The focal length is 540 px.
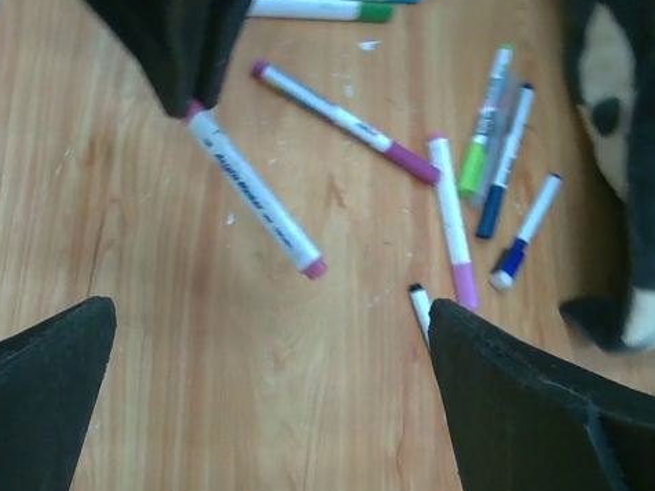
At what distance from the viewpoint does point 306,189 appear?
12.91 inches

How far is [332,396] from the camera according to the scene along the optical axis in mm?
305

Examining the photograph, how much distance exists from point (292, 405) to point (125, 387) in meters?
0.09

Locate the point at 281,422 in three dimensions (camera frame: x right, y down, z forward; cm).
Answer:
(-2.5, 9.6, 28.9)

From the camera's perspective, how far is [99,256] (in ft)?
0.88

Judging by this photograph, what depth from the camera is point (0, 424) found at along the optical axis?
90 mm

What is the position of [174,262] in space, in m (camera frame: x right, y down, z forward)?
(-0.083, 0.009, 0.283)

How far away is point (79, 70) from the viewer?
283 mm

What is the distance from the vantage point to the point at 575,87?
443mm

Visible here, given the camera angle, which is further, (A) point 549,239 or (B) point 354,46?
(A) point 549,239

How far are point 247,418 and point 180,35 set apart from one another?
192 mm

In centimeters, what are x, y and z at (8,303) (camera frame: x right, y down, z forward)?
(-15.2, 2.8, 24.4)

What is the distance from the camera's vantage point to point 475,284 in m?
0.37

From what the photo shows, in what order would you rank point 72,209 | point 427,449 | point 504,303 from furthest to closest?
point 504,303 → point 427,449 → point 72,209

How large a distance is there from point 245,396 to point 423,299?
0.410ft

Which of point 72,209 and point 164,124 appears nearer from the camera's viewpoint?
point 72,209

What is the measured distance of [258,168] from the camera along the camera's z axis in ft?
1.04

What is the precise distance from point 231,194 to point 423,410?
0.568 ft

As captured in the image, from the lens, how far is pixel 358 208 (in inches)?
13.43

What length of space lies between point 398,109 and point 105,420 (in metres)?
0.27

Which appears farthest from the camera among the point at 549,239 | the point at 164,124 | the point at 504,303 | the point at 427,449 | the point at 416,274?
the point at 549,239

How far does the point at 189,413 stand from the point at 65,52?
0.20 metres

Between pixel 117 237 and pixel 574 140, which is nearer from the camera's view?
pixel 117 237
